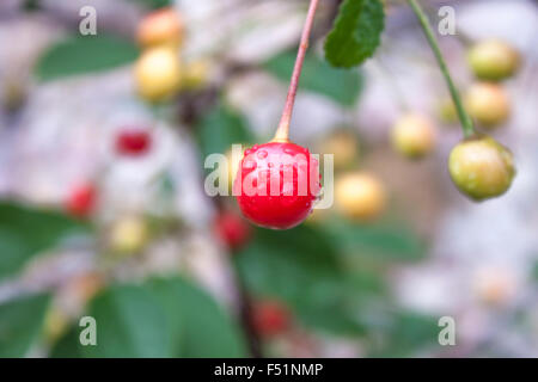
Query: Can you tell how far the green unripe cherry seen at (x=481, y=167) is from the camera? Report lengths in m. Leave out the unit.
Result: 0.202
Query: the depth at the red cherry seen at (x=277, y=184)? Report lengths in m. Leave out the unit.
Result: 0.182
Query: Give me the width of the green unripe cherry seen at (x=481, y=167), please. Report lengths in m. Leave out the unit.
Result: 0.014
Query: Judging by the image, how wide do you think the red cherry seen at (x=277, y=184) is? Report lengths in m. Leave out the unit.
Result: 0.017
